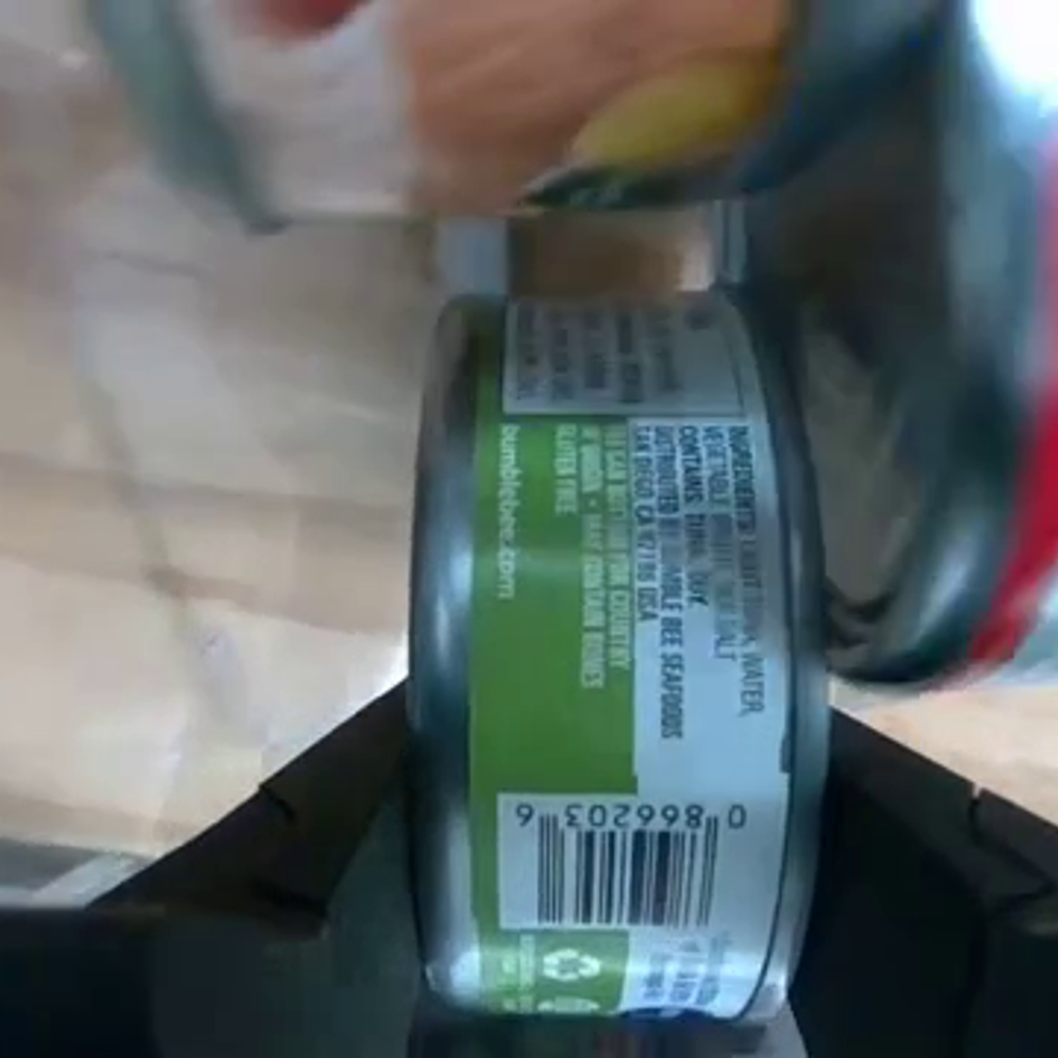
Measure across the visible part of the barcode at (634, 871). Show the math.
Real size ≈ 1.4 cm
Endpoints: (538, 870), (714, 873)
Apparent size = sqrt((714 - 538)^2 + (873 - 870)^2) = 176 px
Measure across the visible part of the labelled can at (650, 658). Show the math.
Real size ≈ 3.2 cm
Endpoints: (412, 658), (818, 658)
Apparent size = 818 - 412 = 406 px
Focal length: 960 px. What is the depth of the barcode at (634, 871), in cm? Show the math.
Distance from the camera = focal length * real size / apparent size = 960 * 1.4 / 176 = 7.6 cm
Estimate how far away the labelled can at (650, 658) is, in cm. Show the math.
Distance from the camera = focal length * real size / apparent size = 960 * 3.2 / 406 = 7.6 cm
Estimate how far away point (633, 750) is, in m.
0.07
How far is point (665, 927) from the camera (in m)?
0.08
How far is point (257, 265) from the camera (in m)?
0.14
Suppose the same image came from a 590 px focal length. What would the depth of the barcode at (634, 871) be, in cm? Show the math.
Distance from the camera = focal length * real size / apparent size = 590 * 1.4 / 176 = 4.7 cm
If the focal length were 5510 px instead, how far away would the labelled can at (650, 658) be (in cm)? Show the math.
Distance from the camera = focal length * real size / apparent size = 5510 * 3.2 / 406 = 43.4 cm
